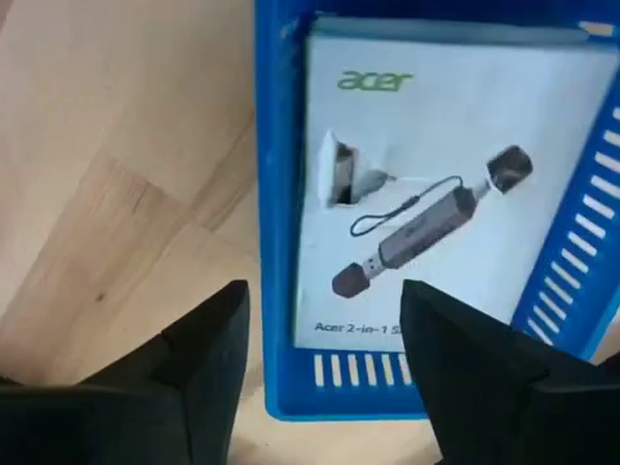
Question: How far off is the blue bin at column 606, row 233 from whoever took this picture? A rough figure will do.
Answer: 13 centimetres

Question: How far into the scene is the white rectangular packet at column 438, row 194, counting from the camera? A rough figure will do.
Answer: 13 centimetres

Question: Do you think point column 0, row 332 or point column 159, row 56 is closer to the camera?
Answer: Point column 159, row 56

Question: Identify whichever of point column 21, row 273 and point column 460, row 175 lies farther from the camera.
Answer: Point column 21, row 273

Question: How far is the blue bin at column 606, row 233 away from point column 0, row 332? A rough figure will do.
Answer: 25 centimetres

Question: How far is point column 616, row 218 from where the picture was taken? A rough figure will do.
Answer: 13 centimetres

